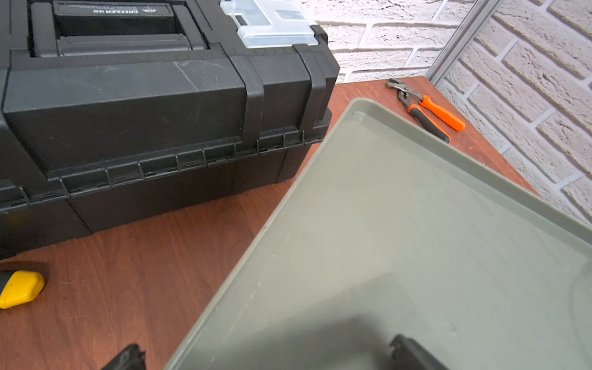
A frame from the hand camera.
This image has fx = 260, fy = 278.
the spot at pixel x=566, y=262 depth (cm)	15.1
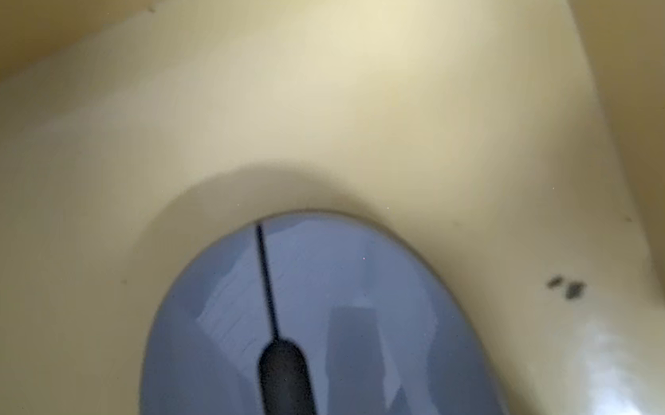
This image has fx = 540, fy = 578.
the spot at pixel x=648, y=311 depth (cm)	10.0
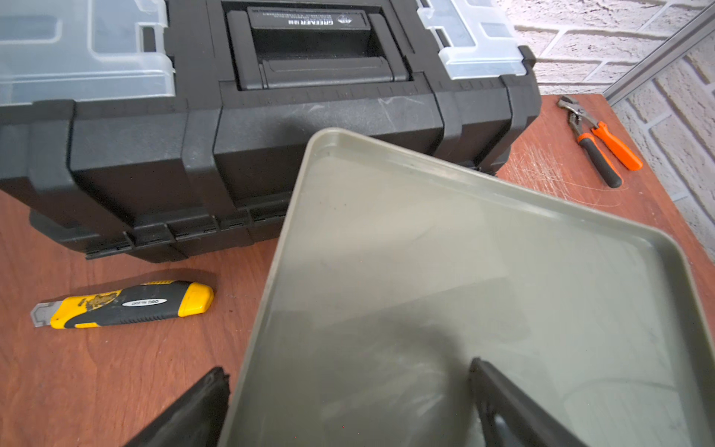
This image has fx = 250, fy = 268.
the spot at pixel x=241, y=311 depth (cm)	27.6
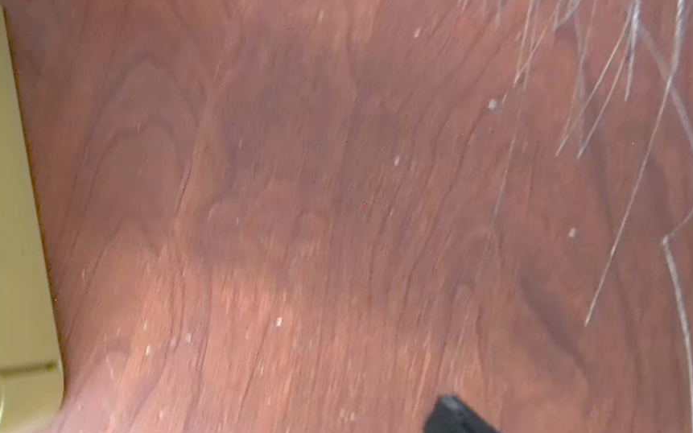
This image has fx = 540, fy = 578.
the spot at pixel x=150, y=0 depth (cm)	24.7
